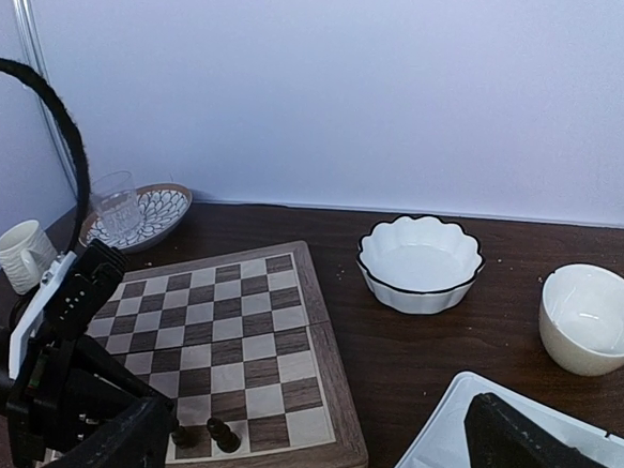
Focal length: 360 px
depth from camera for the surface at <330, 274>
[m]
Around 0.435 m.
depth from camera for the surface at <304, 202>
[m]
Around 0.610 m.
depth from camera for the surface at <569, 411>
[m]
Around 0.236 m.
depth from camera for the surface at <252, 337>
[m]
Around 0.331 m.
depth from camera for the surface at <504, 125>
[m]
Around 0.444 m.
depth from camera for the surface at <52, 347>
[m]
Around 0.177 m.
